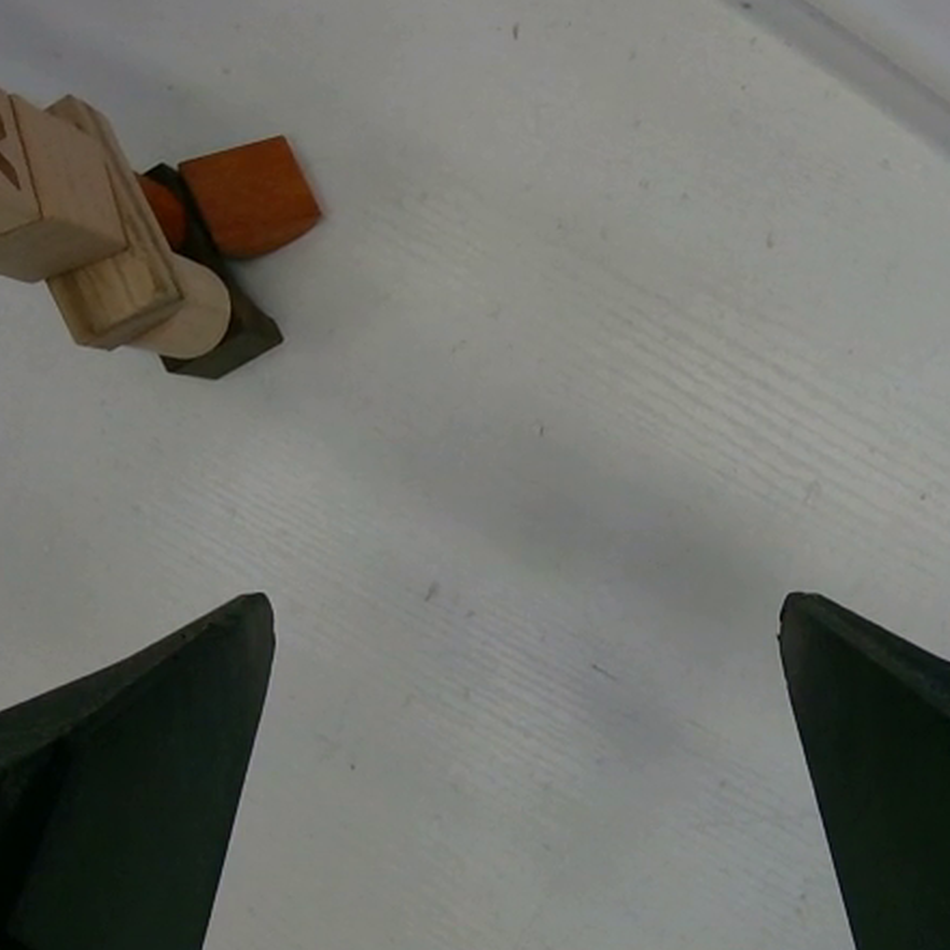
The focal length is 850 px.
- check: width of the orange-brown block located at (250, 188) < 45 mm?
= Yes
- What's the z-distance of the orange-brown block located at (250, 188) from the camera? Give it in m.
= 0.270
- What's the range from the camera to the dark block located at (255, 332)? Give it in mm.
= 269
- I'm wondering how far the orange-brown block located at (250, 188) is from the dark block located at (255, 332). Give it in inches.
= 1.8
